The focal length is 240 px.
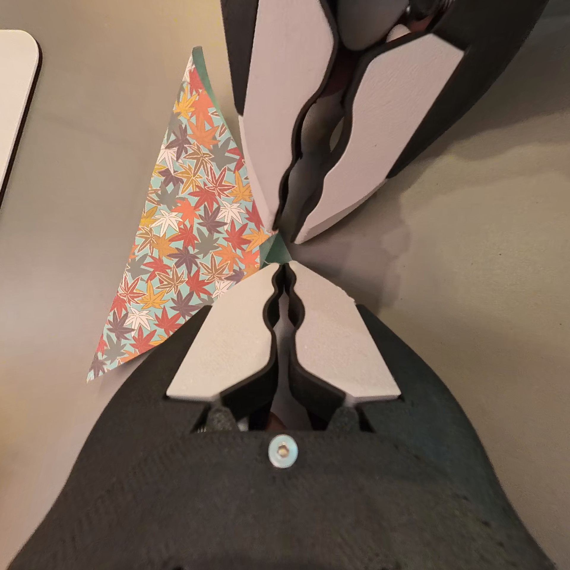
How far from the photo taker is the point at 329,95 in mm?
137

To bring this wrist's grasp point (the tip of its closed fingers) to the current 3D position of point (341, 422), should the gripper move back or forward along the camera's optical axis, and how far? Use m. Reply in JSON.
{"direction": "back", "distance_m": 0.086}

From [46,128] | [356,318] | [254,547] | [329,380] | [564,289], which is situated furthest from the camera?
[46,128]

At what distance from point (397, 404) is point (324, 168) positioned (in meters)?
0.10

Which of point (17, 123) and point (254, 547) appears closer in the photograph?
point (254, 547)

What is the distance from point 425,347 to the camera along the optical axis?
5.06 inches

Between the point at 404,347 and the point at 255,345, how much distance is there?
0.05 metres

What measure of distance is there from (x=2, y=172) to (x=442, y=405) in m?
0.32

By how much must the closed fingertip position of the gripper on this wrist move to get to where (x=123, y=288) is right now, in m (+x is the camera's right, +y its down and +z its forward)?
(-0.107, 0.013, 0.016)

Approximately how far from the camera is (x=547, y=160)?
0.410 feet

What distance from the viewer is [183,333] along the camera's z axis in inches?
3.22

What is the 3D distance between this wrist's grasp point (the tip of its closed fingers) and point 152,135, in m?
0.14

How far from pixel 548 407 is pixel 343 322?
0.12m

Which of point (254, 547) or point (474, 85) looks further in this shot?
point (474, 85)

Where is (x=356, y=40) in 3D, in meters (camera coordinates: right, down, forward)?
(0.028, -0.096, 0.094)

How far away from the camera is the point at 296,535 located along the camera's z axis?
3.9 cm

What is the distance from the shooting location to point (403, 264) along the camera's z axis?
0.13 meters

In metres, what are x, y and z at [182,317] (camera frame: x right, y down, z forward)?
(-0.065, 0.021, 0.153)

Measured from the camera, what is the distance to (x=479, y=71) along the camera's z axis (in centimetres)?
7.6

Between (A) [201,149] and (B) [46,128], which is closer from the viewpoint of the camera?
(A) [201,149]

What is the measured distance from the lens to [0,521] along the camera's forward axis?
167mm

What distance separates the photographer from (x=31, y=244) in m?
0.18

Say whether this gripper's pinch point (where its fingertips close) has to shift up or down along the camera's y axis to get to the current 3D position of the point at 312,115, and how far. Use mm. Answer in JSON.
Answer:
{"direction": "up", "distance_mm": 97}

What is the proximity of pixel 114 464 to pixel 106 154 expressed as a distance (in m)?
0.21

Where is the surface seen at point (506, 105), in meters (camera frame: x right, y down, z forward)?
(0.121, -0.098, 0.131)

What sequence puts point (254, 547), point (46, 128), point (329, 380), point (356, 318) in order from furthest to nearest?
point (46, 128) → point (356, 318) → point (329, 380) → point (254, 547)

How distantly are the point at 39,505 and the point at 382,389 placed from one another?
24.8cm
